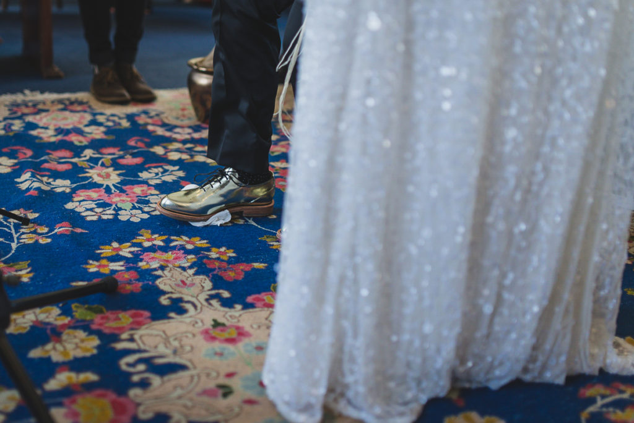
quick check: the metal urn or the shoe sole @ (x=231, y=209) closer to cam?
The shoe sole.
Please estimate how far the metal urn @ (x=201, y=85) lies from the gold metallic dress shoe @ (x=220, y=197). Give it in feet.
About 2.7 feet.
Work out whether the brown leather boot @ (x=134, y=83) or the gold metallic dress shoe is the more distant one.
The brown leather boot.
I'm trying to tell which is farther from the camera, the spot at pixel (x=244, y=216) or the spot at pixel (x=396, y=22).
The spot at pixel (x=244, y=216).
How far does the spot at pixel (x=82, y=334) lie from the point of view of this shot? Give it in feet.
About 5.3 feet.
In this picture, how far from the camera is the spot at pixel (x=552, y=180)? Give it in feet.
About 4.8 feet.
